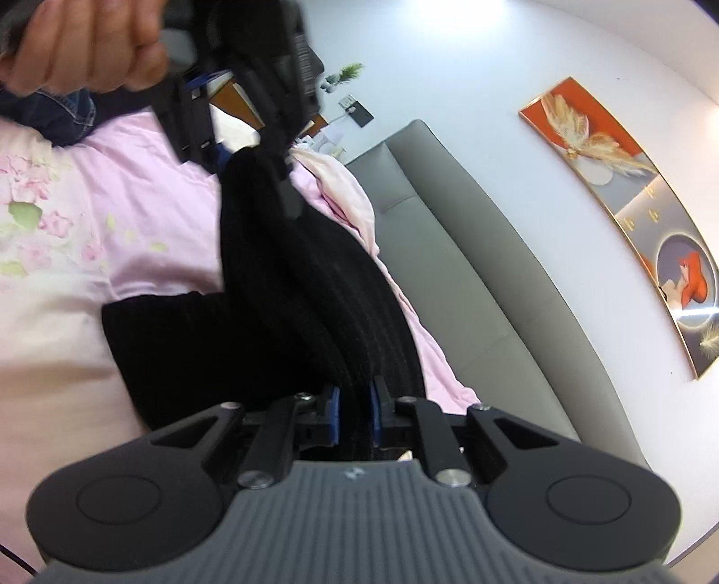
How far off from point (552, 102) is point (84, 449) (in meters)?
1.849

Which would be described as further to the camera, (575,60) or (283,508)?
(575,60)

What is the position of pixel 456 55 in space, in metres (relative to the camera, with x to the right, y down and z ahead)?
(0.540, -1.336, 1.403)

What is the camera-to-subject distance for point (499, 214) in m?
1.228

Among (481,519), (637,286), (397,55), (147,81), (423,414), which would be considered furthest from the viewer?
(397,55)

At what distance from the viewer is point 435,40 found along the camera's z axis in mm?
1449

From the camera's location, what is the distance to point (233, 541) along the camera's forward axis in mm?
39

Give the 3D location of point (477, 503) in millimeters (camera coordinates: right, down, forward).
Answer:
(21, 35, 48)

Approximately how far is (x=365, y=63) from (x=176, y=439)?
2.102m

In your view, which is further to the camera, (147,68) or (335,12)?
(335,12)

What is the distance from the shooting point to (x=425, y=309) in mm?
1132

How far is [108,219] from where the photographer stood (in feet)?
0.816

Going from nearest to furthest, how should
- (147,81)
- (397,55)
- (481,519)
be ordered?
(481,519) → (147,81) → (397,55)

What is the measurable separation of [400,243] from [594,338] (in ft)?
2.905

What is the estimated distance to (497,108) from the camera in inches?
51.99

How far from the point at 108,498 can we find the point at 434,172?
1.427 m

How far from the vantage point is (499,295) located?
1149 mm

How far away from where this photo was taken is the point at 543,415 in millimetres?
997

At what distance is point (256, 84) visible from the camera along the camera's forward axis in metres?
0.146

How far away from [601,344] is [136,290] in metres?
1.473

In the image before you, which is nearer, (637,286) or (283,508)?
(283,508)

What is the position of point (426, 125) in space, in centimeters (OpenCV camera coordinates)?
(32.1, -81.6, 138.1)

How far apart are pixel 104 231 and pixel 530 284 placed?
1.250 metres
